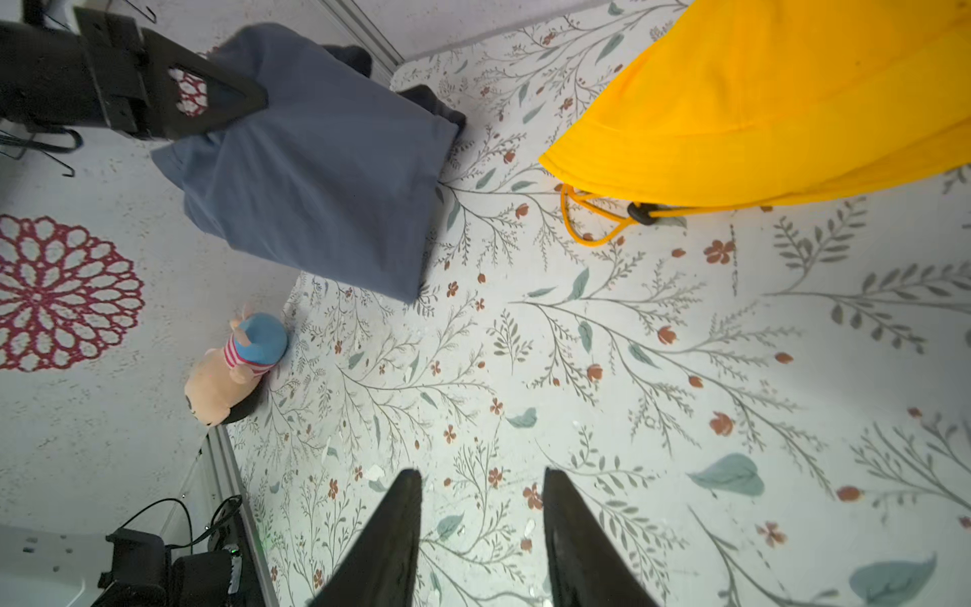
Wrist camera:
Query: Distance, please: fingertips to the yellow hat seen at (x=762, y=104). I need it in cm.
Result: 27.9
